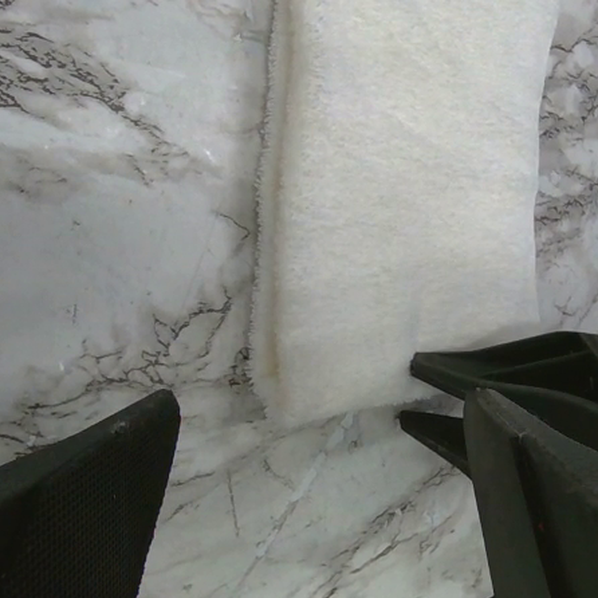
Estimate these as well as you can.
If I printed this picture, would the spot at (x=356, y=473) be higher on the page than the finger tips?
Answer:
no
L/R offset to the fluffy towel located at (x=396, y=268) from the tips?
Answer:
right: 1.1 inches
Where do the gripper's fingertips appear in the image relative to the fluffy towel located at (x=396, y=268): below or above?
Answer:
below
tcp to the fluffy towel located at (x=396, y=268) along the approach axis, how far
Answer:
3.8 inches
